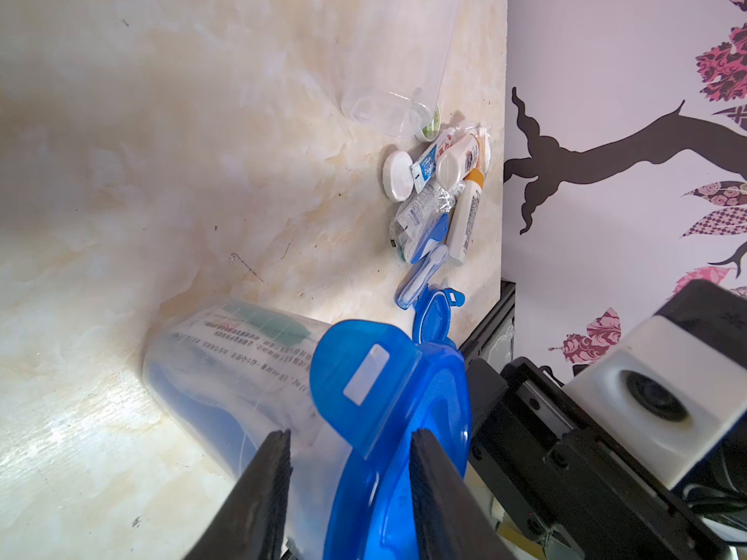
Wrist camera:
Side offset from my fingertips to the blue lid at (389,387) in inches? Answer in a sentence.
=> It's 0.5in to the right.
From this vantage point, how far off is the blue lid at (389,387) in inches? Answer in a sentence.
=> The camera is 3.9in from the blue lid at (389,387).
